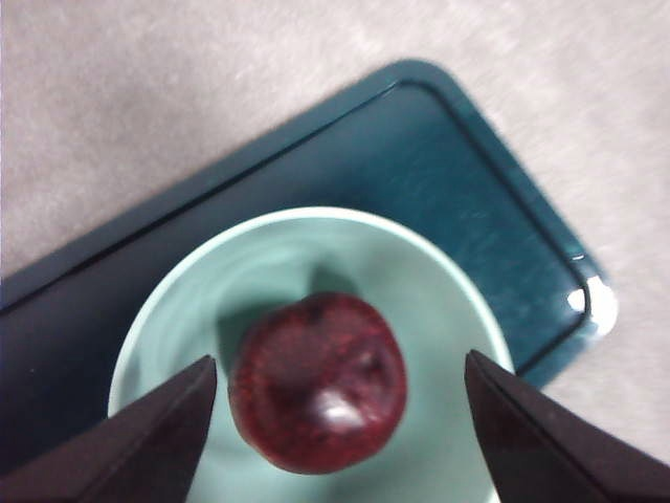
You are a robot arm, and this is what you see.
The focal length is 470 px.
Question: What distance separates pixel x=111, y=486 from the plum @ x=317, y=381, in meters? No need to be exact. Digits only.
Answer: 0.08

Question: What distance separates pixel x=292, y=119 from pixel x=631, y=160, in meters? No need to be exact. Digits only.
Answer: 0.18

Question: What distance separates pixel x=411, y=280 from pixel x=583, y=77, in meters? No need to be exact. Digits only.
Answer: 0.17

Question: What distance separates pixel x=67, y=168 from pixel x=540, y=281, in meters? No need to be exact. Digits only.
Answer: 0.22

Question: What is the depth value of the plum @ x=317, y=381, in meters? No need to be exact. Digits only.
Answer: 0.15

